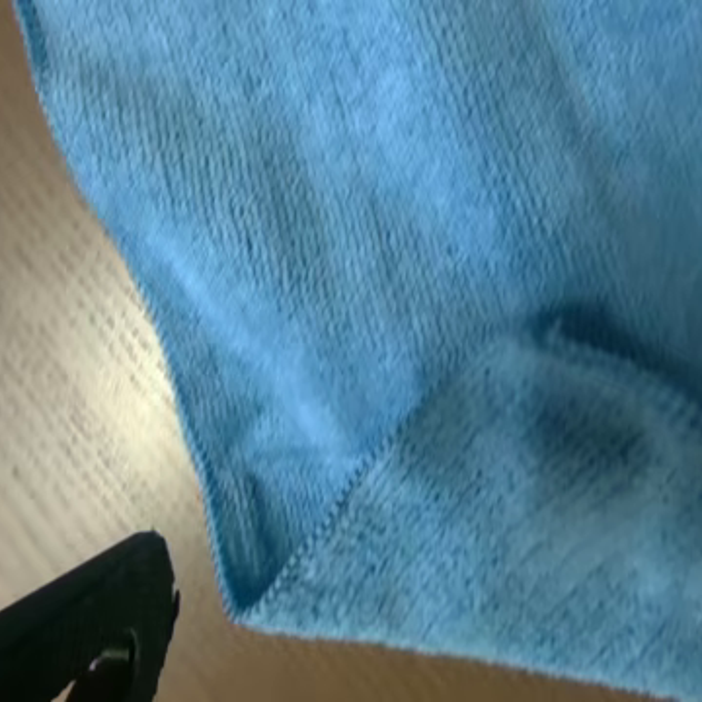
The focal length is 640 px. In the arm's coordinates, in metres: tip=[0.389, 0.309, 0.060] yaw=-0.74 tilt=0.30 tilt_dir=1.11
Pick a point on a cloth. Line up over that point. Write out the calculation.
Cloth: pixel (603, 303)
Where the gripper would land: (453, 474)
Error right in the image ≈ 0.034 m
Error up in the image ≈ 0.037 m
Image right, in the arm's axes = (cos(yaw), sin(yaw)) = (cos(-0.74), sin(-0.74)) = (0.738, -0.674)
Image up, in the arm's axes = (-sin(yaw), cos(yaw)) = (0.674, 0.738)
Move = error right × image right + error up × image up = 0.034 × (0.738, -0.674) + 0.037 × (0.674, 0.738) = (0.050, 0.004) m
Target = tip + move = (0.389, 0.309) + (0.050, 0.004) = (0.439, 0.313) m
Length of the move = √(0.050² + 0.004²) = 0.050 m
Lined up before moving (within 0.02 m)? 0.050 ≥ 0.02, so no
